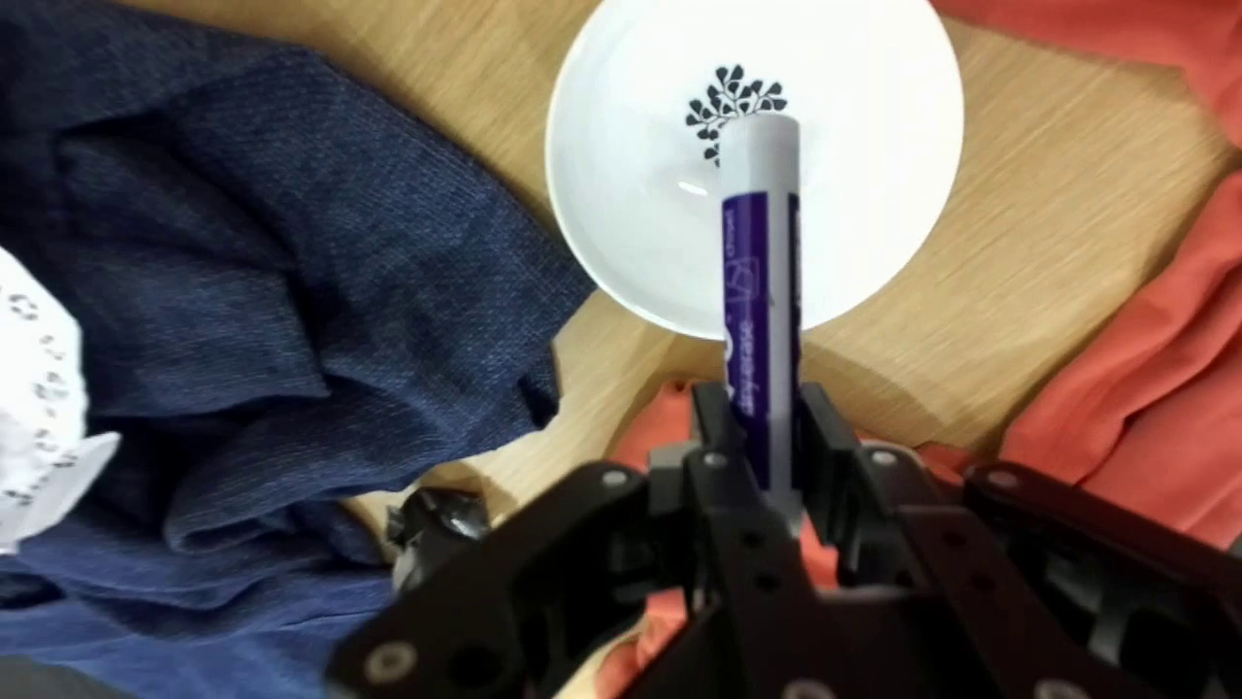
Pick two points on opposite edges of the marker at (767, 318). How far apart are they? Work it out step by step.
Real size ≈ 1.6 cm
Endpoints: (724, 319), (799, 318)
Size in pixels = √((799 - 724)² + (319 - 318)²) = 75 px
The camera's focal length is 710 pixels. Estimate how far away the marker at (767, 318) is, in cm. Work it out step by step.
Depth = focal length × real size / size in pixels = 710 × 1.6 / 75 = 15.1 cm
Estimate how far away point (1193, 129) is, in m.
0.308
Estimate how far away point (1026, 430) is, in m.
0.384
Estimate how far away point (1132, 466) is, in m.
0.369
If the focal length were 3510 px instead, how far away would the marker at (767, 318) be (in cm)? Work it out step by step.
Depth = focal length × real size / size in pixels = 3510 × 1.6 / 75 = 74.9 cm
